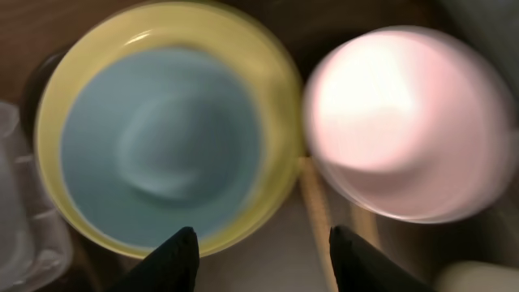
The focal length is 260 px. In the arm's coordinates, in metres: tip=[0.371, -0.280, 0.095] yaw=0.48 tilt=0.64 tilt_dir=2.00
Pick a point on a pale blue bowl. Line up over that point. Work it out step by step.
Pale blue bowl: pixel (163, 149)
Spot straight below the gripper: (255, 218)
Error right in the picture ≈ -0.070 m
Error up in the picture ≈ 0.049 m
Picture right, in the arm's axes = (cos(yaw), sin(yaw)) = (cos(0.48), sin(0.48)) = (0.887, 0.462)
Picture up, in the arm's axes = (-sin(yaw), cos(yaw)) = (-0.462, 0.887)
Move = error right × picture right + error up × picture up = -0.070 × (0.887, 0.462) + 0.049 × (-0.462, 0.887) = (-0.085, 0.011) m
New position = tip + move = (0.371, -0.280) + (-0.085, 0.011) = (0.286, -0.269) m
Distance to move = √((-0.085)² + 0.011²) = 0.086 m
Lined up already (within 0.02 m)? 0.086 ≥ 0.02, so no
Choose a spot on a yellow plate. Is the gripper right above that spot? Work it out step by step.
Yellow plate: pixel (206, 27)
Spot straight below the gripper: (255, 218)
Error right in the picture ≈ -0.038 m
Error up in the picture ≈ 0.141 m
Picture right, in the arm's axes = (cos(yaw), sin(yaw)) = (cos(0.48), sin(0.48)) = (0.887, 0.462)
Picture up, in the arm's axes = (-sin(yaw), cos(yaw)) = (-0.462, 0.887)
Move = error right × picture right + error up × picture up = -0.038 × (0.887, 0.462) + 0.141 × (-0.462, 0.887) = (-0.099, 0.108) m
New position = tip + move = (0.371, -0.280) + (-0.099, 0.108) = (0.272, -0.172) m
Distance to move = √((-0.099)² + 0.108²) = 0.147 m
Lined up (within 0.02 m)? 0.147 ≥ 0.02, so no
